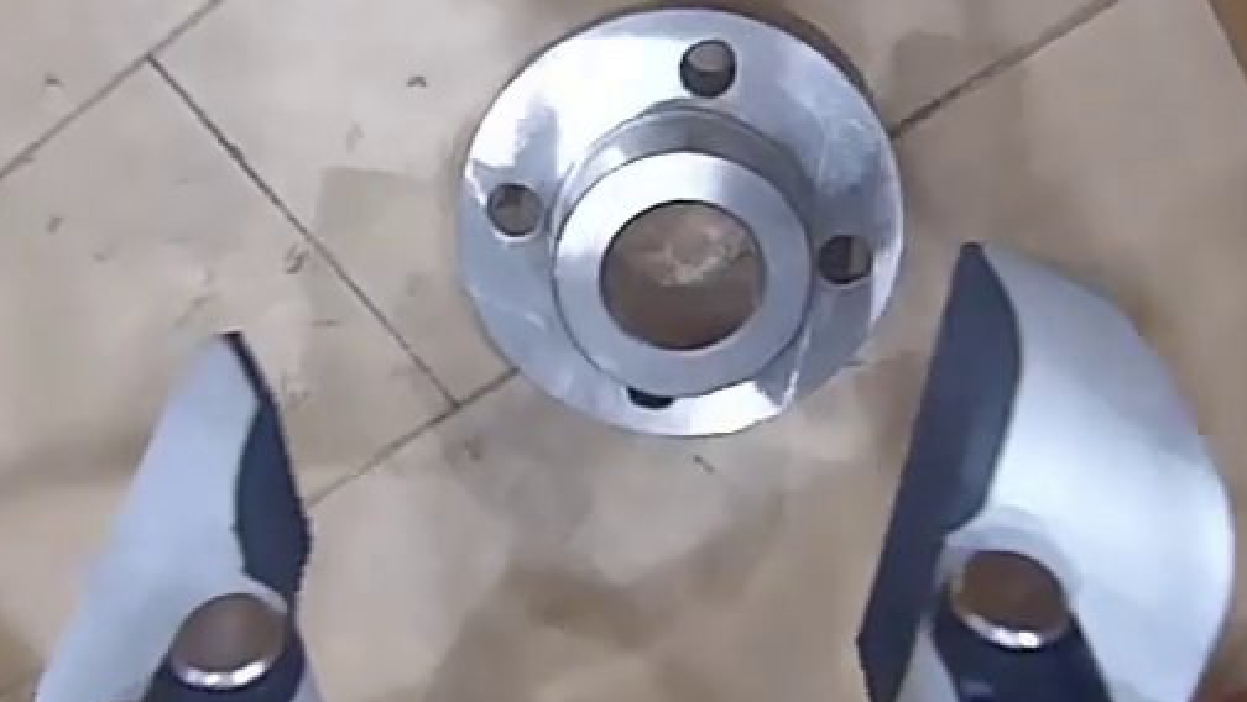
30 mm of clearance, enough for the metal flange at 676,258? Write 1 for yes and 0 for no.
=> 0
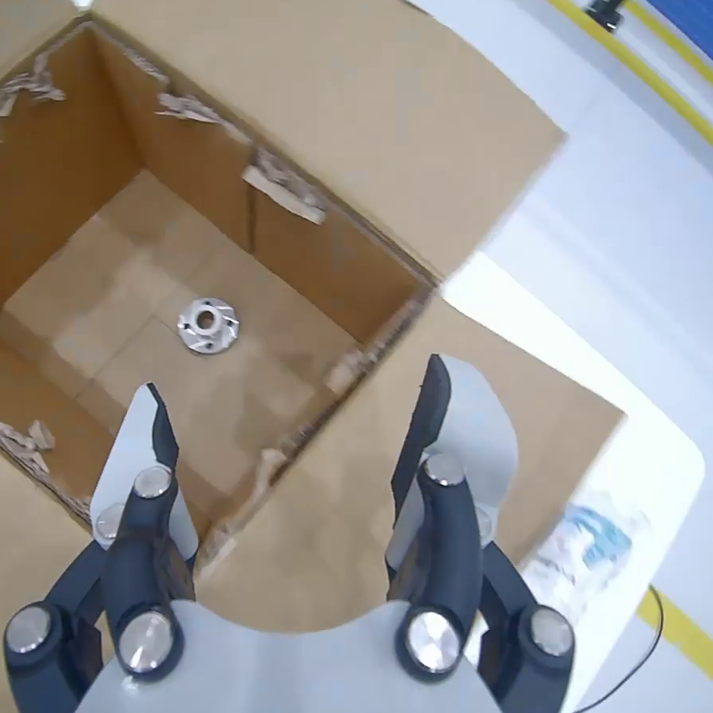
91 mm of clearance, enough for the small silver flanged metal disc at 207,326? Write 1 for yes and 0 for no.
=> 1
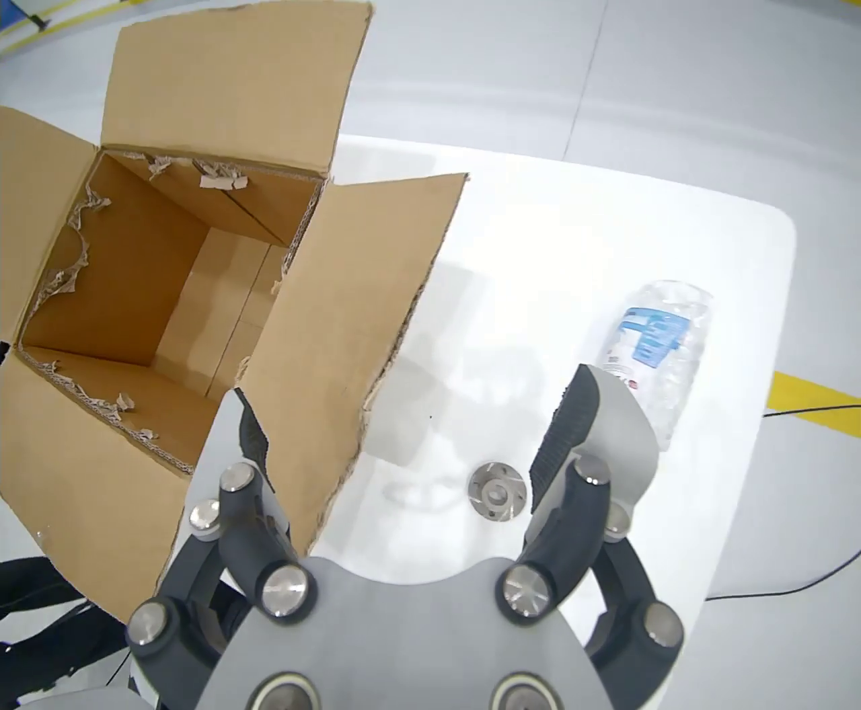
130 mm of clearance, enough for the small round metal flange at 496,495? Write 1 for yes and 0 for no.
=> 1
